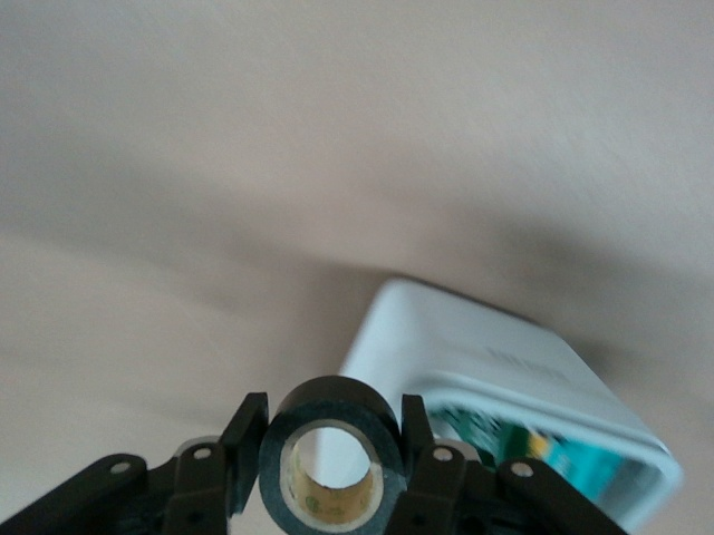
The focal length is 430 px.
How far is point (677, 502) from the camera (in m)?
0.389
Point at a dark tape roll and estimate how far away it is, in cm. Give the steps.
Pixel: (306, 507)
Endpoints: (260, 455), (399, 455)
Size in the image = 399 − 260 = 139 px
True size ≈ 4.5 cm
Depth = focal length × true size ÷ size in the image = 430 × 4.5 ÷ 139 = 13.9 cm
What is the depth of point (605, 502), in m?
0.209
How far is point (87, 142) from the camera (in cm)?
24.6
